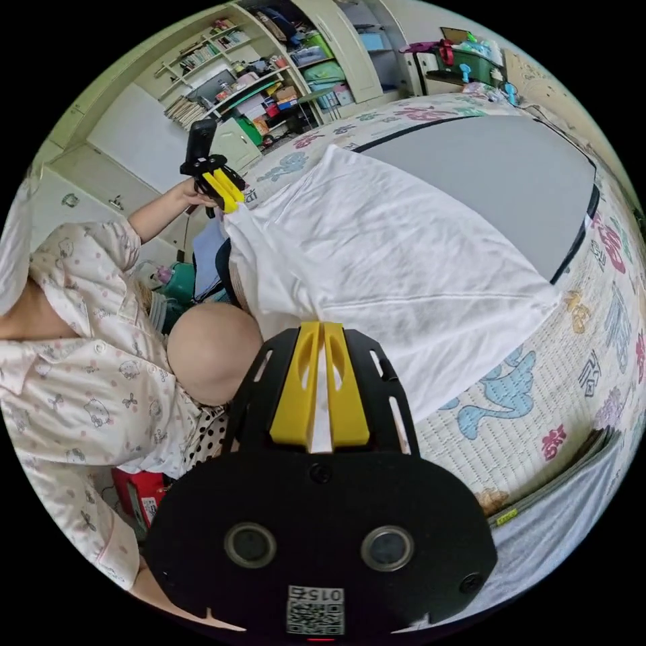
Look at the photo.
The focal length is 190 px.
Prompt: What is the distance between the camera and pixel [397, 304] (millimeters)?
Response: 281

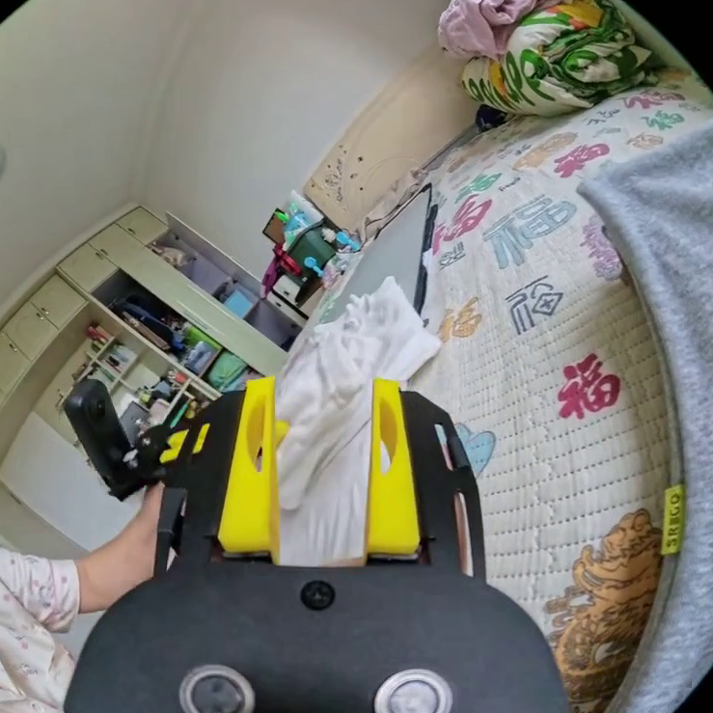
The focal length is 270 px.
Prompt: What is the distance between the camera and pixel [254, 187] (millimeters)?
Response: 2800

